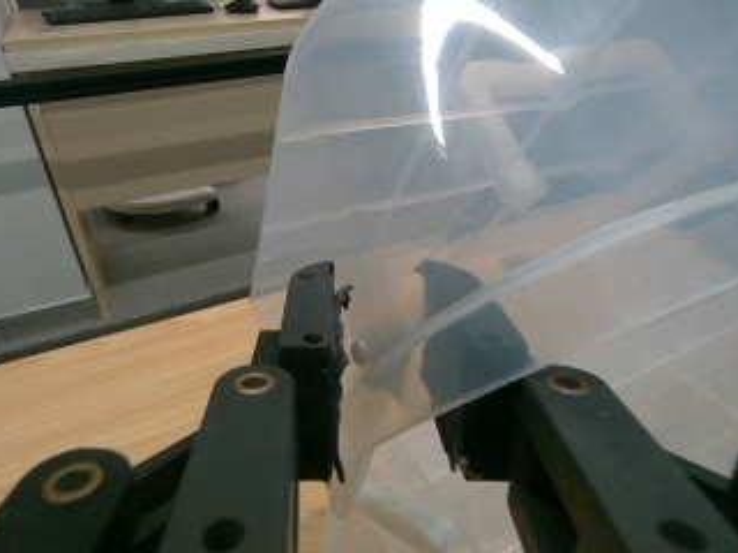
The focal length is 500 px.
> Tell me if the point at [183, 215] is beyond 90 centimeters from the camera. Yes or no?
yes
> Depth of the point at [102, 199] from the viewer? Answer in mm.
Looks like 1261 millimeters.
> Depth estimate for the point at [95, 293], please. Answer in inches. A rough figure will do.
Maybe 53 inches.
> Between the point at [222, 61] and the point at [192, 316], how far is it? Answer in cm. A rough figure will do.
I'd say 67 centimeters.
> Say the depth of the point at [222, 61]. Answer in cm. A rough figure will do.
94 centimeters or so.
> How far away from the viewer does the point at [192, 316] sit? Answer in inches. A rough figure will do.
I'd say 18 inches.
